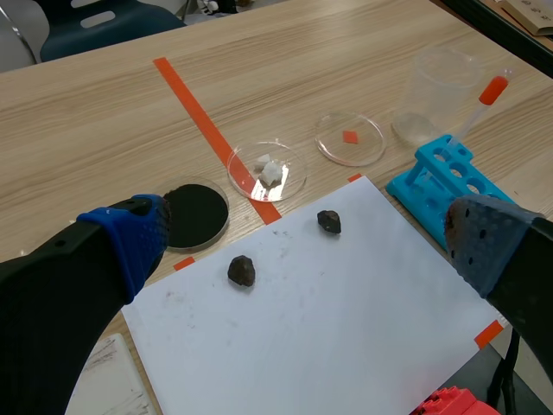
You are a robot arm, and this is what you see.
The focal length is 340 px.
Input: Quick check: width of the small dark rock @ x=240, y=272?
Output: The small dark rock @ x=240, y=272 has a width of 2.4cm.
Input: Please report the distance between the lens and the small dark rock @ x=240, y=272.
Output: Measured from the camera, the small dark rock @ x=240, y=272 is 31.5cm away.
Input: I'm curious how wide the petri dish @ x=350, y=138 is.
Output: A gripper closing on the petri dish @ x=350, y=138 needs an opening of about 9.1cm.
